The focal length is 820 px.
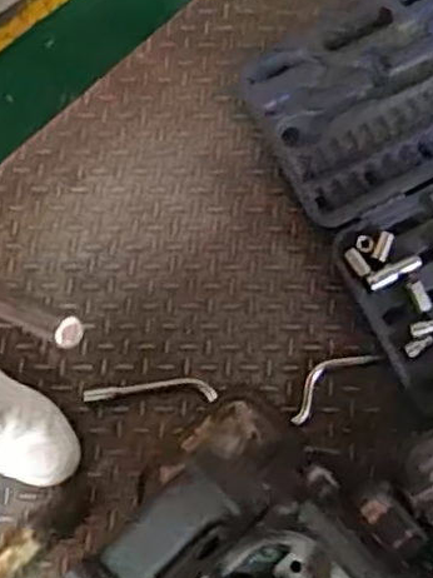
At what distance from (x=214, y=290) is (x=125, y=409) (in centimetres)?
20.0

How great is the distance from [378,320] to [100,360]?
382mm

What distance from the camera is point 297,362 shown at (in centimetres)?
112.3

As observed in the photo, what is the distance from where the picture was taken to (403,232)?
110.2cm

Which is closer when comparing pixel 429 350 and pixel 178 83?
pixel 429 350

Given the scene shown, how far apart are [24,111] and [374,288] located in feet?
3.934

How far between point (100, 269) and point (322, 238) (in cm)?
31.4

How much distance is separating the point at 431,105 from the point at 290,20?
0.246m

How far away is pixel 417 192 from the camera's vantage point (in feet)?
3.656

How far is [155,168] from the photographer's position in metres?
1.191

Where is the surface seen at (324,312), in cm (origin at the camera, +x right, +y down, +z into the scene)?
(14.9, 3.1, 112.7)

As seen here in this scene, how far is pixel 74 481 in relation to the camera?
1111mm

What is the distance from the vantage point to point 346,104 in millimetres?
1149

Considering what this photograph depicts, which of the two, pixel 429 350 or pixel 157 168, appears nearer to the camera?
pixel 429 350

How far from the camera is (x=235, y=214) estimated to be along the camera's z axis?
115.9 cm

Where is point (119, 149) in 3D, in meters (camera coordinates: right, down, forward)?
(-0.140, -0.203, 1.202)

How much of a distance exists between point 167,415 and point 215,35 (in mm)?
559

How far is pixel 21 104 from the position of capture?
1991 millimetres

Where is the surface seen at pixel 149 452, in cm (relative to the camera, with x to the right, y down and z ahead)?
(-8.8, 21.7, 111.7)

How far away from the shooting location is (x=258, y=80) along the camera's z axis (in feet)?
3.844
